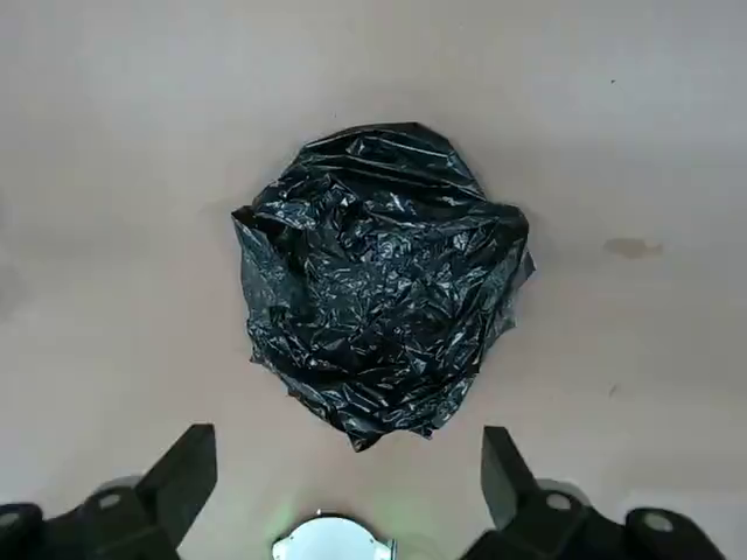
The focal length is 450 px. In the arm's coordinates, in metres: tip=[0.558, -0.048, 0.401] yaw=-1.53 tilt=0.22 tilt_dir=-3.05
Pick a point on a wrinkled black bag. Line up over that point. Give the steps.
Wrinkled black bag: at (382, 267)
Going straight down, the gripper lands at: (369, 219)
Gap right in the picture ≈ 0.013 m
Gap up in the picture ≈ -0.063 m
Picture right, in the arm's axes = (cos(yaw), sin(yaw)) = (cos(-1.53), sin(-1.53)) = (0.041, -0.999)
Picture up, in the arm's axes = (-sin(yaw), cos(yaw)) = (0.999, 0.041)
Move = gap right × picture right + gap up × picture up = 0.013 × (0.041, -0.999) + (-0.063) × (0.999, 0.041) = (-0.062, -0.016) m
New position = tip + move = (0.558, -0.048) + (-0.062, -0.016) = (0.496, -0.064) m
Length of the move = √((-0.062)² + (-0.016)²) = 0.064 m
Lined up before the move (within 0.02 m)? 0.064 ≥ 0.02, so no
